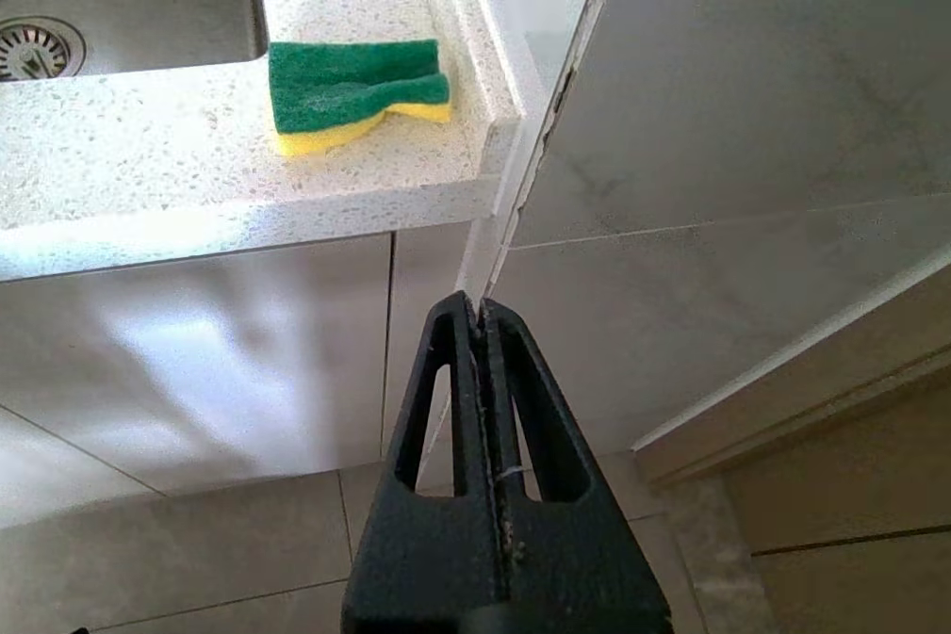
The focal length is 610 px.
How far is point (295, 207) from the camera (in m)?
0.328
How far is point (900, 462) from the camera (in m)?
0.740
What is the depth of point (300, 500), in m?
1.045
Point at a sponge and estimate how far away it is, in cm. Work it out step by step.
Position in the image: (336, 83)
Opposite edges: (271, 99), (449, 89)
Size in pixels = √((449 - 271)² + (99 - 89)²) = 178 px
Physical size ≈ 9.6 cm
Distance = focal length · physical size / size in pixels = 610 · 9.6 / 178 = 32.9 cm
